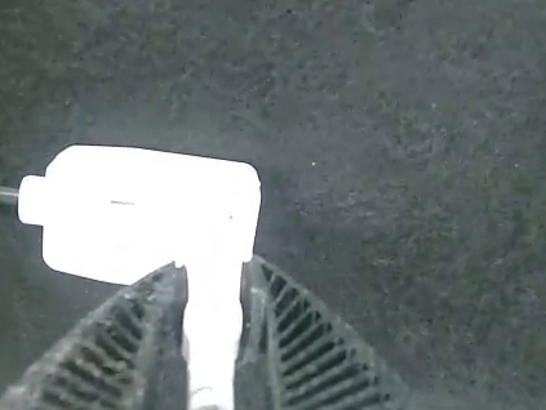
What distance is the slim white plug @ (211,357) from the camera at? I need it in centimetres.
That's 11 cm.

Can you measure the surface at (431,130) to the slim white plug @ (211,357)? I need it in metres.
I get 0.07 m.

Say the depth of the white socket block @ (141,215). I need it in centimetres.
I'd estimate 13 cm.

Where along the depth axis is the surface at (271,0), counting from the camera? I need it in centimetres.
It's 13 cm away.

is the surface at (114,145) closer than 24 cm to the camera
Yes.

